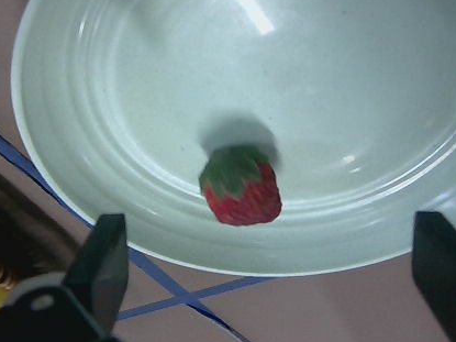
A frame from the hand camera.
**Question:** The strawberry seen at 237,178, left or right of the fingertips, and how much, in metres? Answer in a sentence.
**Answer:** With respect to the gripper tips, the lateral displacement of the strawberry seen at 237,178 is 0.010 meters to the left.

**Question:** Along the direction of approach, how far does the strawberry seen at 237,178 lie ahead of the tips, in metres? Answer in a sentence.
**Answer:** The approach depth from the fingertips to the strawberry seen at 237,178 is about 0.052 meters.

**Question:** depth of the plate seen at 345,4
Report lengths in metres. Answer in a sentence.
**Answer:** The plate seen at 345,4 is at a depth of 0.170 meters.

**Question:** For alignment with the plate seen at 345,4, is a left correction of the hand required? (Y/N)
**Answer:** N.

**Question:** In the gripper's own coordinates, how far up or down is the plate seen at 345,4 from its approach axis, in metres? Answer in a sentence.
**Answer:** In the gripper's frame, the plate seen at 345,4 sits relative to its pointing line, up or down, at 0.066 meters up.

